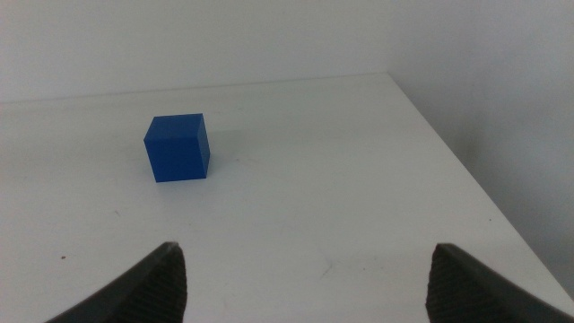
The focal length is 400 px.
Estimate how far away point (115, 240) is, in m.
0.346
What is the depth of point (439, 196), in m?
0.371
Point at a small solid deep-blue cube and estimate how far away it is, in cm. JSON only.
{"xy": [178, 147], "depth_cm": 39.2}
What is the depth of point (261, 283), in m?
0.296
